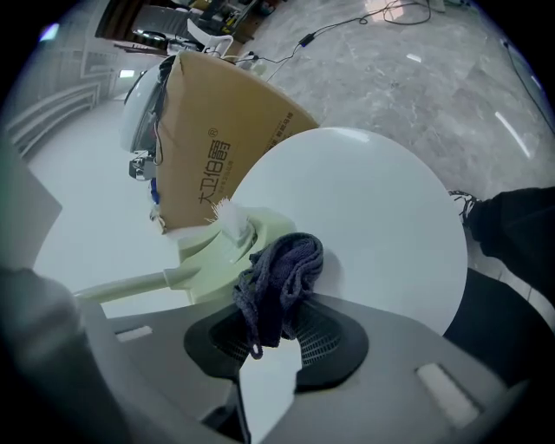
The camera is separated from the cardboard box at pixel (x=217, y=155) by 17.9 in.
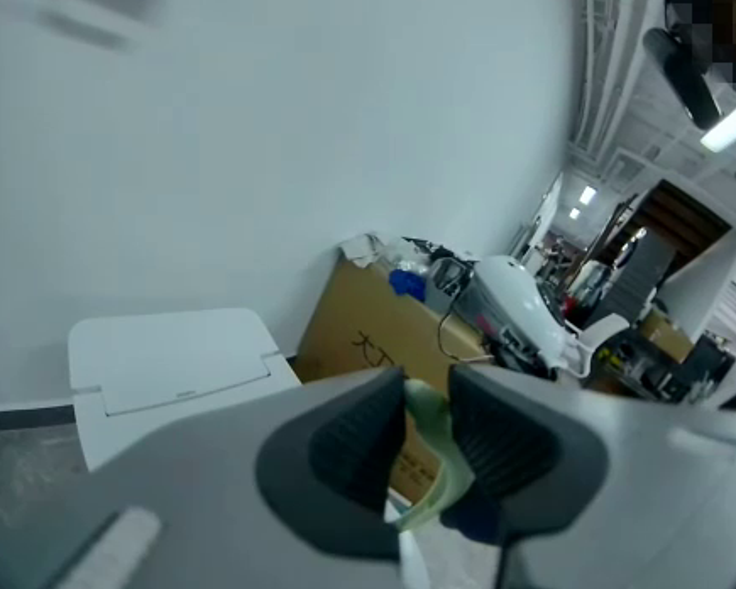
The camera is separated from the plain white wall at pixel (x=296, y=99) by 17.0 in.
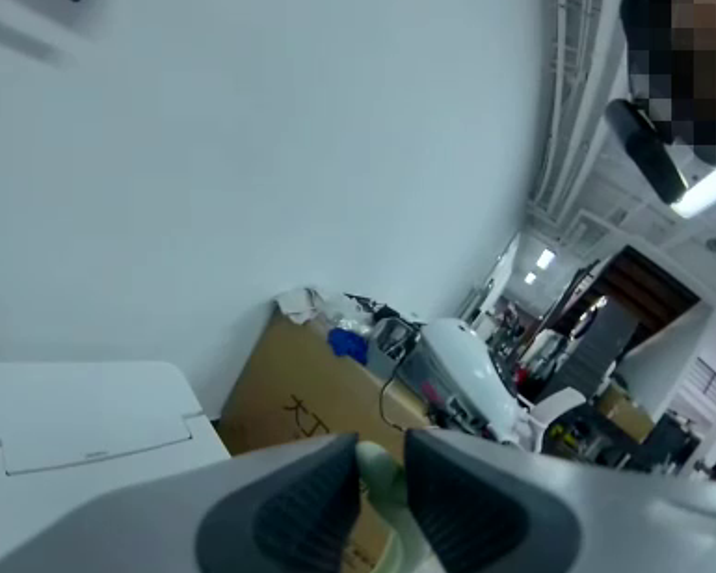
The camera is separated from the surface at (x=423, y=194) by 44.3 in.
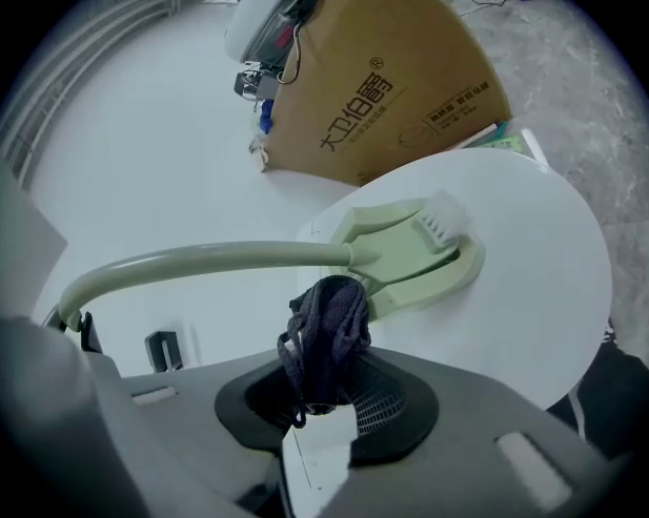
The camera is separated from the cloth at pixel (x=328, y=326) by 3.6 in.
